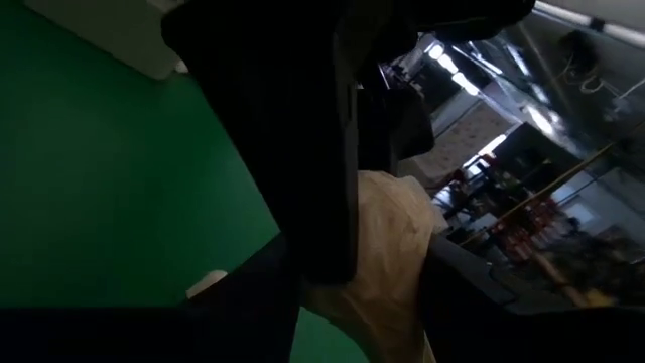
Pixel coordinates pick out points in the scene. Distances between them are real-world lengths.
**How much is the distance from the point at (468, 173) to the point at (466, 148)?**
2.6 ft

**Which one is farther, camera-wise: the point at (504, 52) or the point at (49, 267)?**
the point at (504, 52)

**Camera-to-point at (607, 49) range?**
12.3 ft

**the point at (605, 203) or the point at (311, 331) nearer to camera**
the point at (311, 331)

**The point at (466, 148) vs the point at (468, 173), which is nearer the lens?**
the point at (466, 148)

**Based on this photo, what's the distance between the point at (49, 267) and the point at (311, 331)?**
0.7 ft

